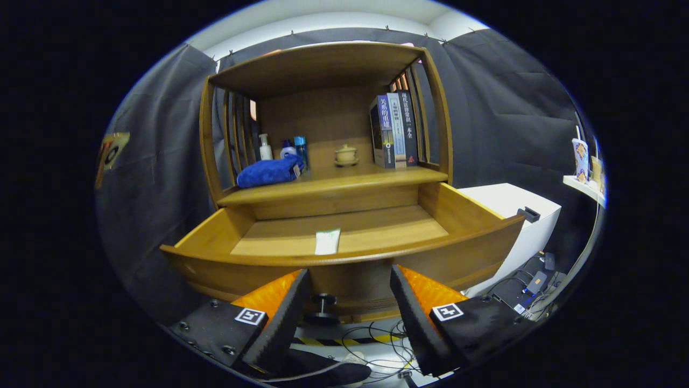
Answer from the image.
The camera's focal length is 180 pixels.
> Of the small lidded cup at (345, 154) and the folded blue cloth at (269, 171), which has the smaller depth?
The folded blue cloth.
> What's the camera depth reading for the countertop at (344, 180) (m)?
Roughly 0.405 m.
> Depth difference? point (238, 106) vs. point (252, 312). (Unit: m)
Roughly 0.362 m.
